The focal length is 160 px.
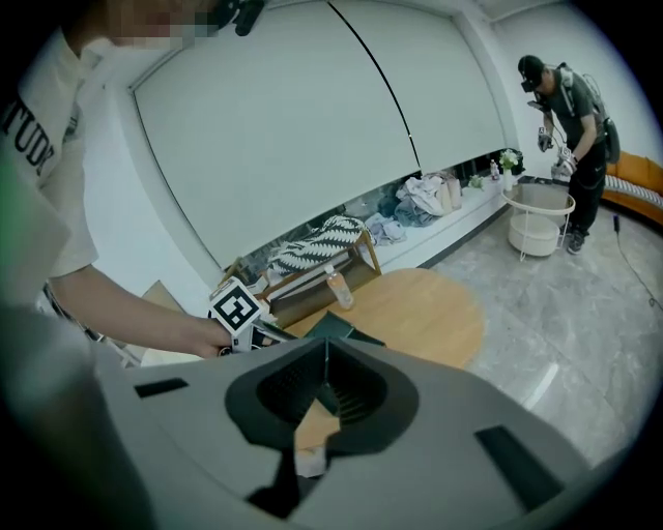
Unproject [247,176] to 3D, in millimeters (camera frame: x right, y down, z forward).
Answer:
(-518, -559, 866)

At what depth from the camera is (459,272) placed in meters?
1.022

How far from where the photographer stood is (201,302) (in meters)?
0.929

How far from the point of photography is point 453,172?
128.4 centimetres

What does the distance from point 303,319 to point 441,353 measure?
23.42 inches

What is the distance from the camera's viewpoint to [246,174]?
0.859m

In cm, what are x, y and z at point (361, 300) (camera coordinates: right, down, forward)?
(14.4, 16.3, 66.9)

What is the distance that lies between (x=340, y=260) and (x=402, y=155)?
929 millimetres

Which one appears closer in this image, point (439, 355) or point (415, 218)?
point (439, 355)

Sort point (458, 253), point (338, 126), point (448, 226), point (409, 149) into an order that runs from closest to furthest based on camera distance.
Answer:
point (338, 126)
point (409, 149)
point (448, 226)
point (458, 253)

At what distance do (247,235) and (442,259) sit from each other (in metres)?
1.601

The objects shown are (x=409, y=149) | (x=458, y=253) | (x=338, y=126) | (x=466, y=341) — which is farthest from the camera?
(x=458, y=253)

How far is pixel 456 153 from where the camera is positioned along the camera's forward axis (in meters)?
1.025

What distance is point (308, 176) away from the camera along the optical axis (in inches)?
37.15

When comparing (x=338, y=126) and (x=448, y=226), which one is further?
(x=448, y=226)

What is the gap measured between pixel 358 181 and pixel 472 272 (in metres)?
1.100

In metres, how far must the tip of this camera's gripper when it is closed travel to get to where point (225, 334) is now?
0.195

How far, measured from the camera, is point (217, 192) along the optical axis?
859 millimetres

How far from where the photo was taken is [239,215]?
95.5 centimetres

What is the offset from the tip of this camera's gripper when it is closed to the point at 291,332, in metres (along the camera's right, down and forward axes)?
(-0.161, 0.266, 0.573)

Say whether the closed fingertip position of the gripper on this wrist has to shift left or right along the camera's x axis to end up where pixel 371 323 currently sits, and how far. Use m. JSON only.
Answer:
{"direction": "right", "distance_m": 0.168}

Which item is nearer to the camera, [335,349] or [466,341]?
[335,349]

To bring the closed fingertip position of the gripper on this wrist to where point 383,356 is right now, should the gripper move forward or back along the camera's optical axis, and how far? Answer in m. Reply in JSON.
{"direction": "back", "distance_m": 0.032}

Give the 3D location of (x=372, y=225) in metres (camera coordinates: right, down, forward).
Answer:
(0.351, -0.306, 1.198)

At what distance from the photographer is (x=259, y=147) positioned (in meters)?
0.808

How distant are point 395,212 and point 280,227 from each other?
3.081 feet

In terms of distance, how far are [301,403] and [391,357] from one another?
0.061 m
